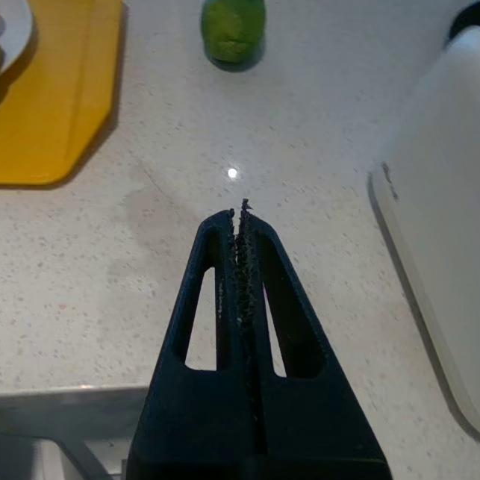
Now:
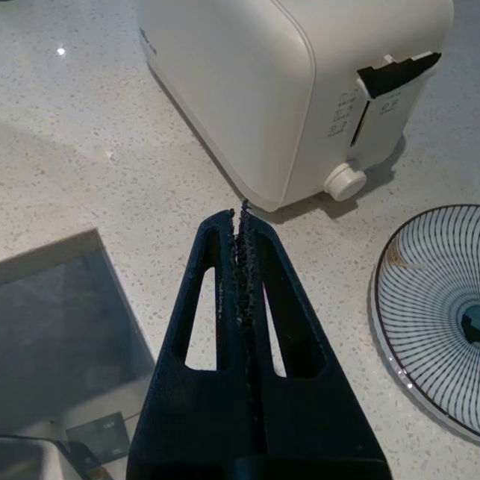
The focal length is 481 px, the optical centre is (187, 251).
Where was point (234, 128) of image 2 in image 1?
out of view
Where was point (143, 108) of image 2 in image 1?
[353, 243]
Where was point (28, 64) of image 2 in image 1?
[240, 153]
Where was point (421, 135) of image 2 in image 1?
out of view
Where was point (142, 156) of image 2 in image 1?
[341, 304]
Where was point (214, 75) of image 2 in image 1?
out of view
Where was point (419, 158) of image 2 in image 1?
out of view
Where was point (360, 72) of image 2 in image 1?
out of view
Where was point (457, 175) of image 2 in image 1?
out of view
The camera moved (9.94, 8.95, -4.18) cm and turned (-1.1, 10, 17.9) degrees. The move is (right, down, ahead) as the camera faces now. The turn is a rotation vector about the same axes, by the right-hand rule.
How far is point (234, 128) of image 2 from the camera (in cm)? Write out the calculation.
In image 1: out of view, so can't triangulate
Depth by eye ≈ 35.0 cm
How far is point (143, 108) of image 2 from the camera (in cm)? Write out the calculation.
In image 1: (353, 243)
Lens distortion: small
With the camera's turn undone = (353, 243) rotated by (1.1, -10, -17.9) degrees = (254, 198)
Disparity in x = 254 - 143 = 111 px
Pixels from centre = 254 - 187 = 67 px
Depth = (focal length × move right - pixels from centre × move ahead) / disparity = (481 × 9.94 - 67 × (-4.18)) / 111 = (4781.14 - (-280.06)) / 111 = 5061.2 / 111 = 45.6 cm
